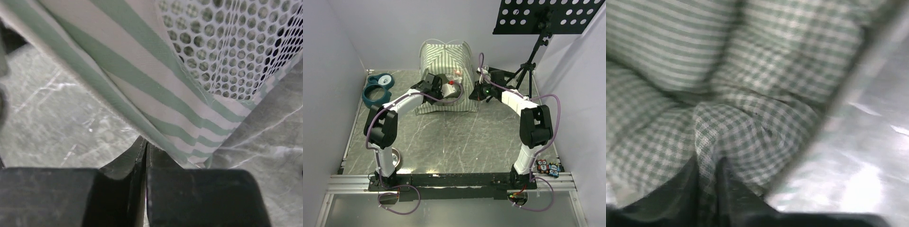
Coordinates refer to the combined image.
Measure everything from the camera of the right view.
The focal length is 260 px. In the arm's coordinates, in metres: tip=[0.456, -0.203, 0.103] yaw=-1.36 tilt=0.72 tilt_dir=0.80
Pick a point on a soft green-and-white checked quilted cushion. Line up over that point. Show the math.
Soft green-and-white checked quilted cushion: at (787, 58)
Spot straight below the gripper: (758, 126)
Gap right in the picture ≈ 0.029 m
Gap up in the picture ≈ 0.058 m
Picture right, in the arm's axes = (cos(yaw), sin(yaw)) = (cos(-1.36), sin(-1.36)) = (0.209, -0.978)
Picture up, in the arm's axes = (-sin(yaw), cos(yaw)) = (0.978, 0.209)
Move = gap right · picture right + gap up · picture up = 0.029 · (0.209, -0.978) + 0.058 · (0.978, 0.209) = (0.063, -0.016) m
Target = tip + move = (0.456, -0.203) + (0.063, -0.016) = (0.519, -0.219) m
Length of the move = √(0.063² + (-0.016)²) = 0.065 m
Lined up before the move (within 0.02 m)? 0.065 ≥ 0.02, so no
